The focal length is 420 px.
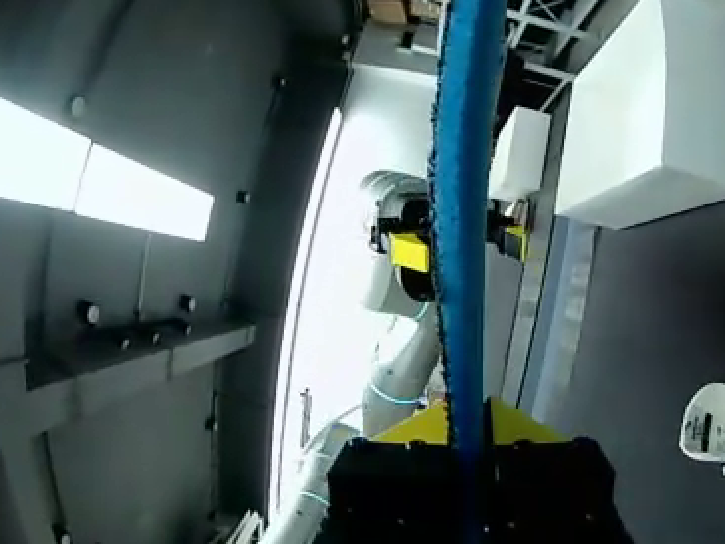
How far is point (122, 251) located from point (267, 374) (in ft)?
8.689

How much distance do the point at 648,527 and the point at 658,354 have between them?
0.272 meters

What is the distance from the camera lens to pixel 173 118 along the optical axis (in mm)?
3128

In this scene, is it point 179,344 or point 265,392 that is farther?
point 265,392

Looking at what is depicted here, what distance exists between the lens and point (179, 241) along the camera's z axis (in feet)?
12.248

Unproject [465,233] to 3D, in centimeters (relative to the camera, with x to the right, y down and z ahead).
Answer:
(1.7, -0.7, 6.9)

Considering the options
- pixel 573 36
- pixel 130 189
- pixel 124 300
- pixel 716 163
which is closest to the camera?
pixel 716 163

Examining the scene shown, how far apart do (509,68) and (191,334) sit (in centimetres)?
375.1

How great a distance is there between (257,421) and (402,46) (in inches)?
199.51

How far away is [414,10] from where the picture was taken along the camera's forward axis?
13.481 feet

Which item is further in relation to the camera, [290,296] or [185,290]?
[290,296]

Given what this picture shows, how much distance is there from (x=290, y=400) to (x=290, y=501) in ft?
15.102

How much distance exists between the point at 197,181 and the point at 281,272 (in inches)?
63.18

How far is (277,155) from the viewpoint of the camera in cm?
498.6

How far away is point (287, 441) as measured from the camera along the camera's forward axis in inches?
195.32

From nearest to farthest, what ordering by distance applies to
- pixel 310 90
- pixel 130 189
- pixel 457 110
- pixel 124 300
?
pixel 457 110 < pixel 130 189 < pixel 124 300 < pixel 310 90

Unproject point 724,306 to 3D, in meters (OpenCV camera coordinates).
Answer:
(0.433, 0.052, 0.368)

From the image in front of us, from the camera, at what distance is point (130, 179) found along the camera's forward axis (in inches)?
65.82

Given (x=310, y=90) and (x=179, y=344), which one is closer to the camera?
(x=179, y=344)

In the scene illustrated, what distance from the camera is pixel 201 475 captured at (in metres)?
4.599

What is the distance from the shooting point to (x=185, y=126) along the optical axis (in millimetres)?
3329

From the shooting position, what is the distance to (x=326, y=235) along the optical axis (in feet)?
16.236

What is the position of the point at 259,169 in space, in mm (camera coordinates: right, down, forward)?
(-1328, -1227, 5005)
